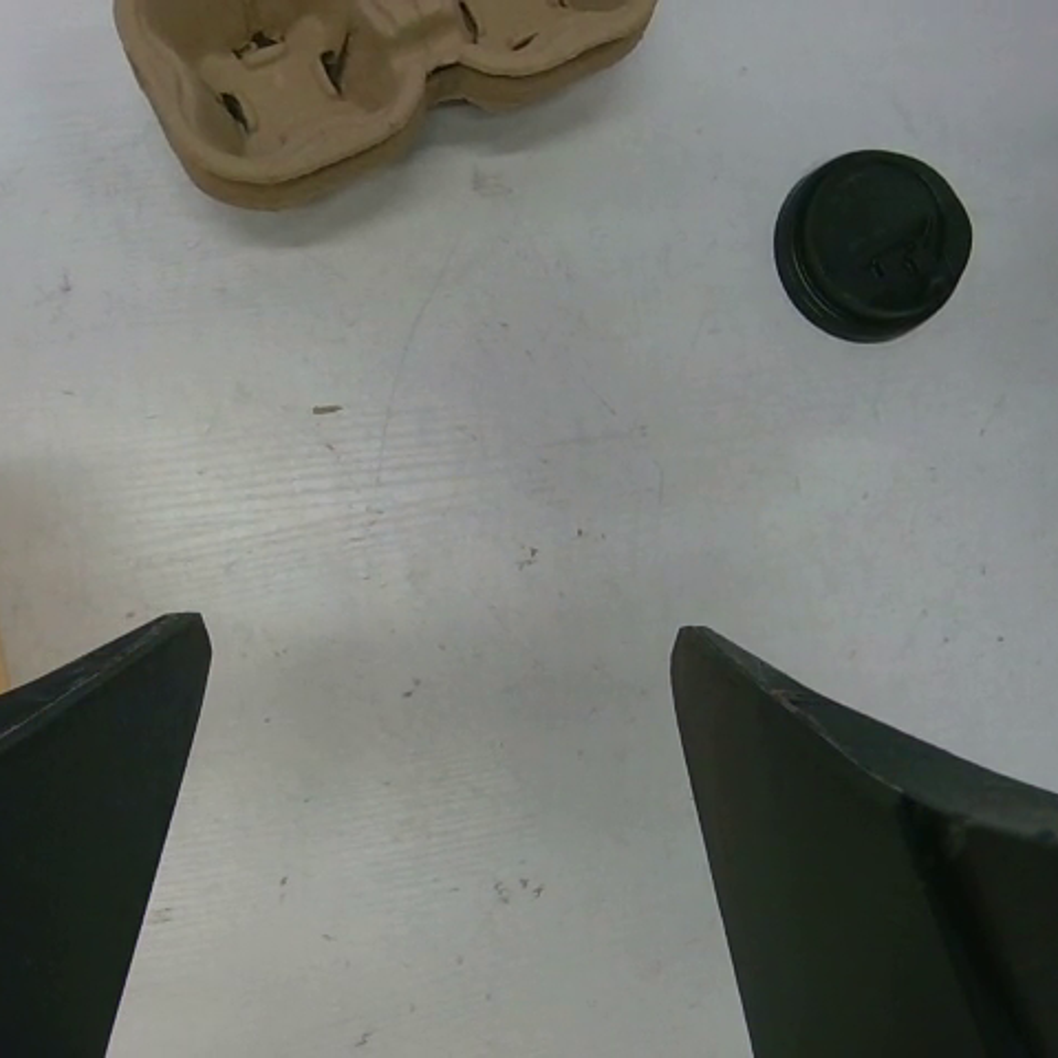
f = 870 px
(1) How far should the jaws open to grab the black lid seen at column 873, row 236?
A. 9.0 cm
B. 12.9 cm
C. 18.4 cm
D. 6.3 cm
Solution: A
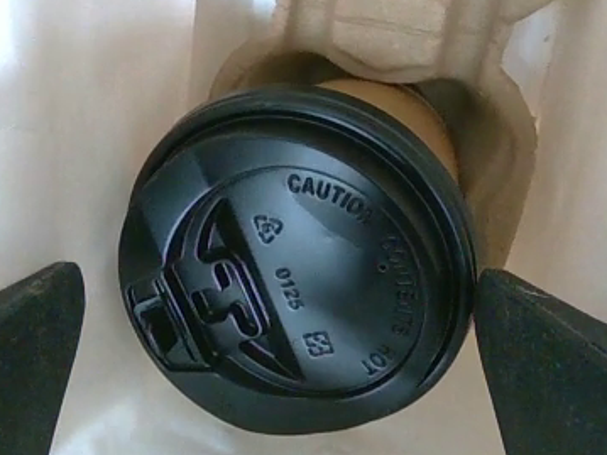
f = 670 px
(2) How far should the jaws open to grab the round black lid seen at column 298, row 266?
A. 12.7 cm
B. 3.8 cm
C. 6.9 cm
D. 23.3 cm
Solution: C
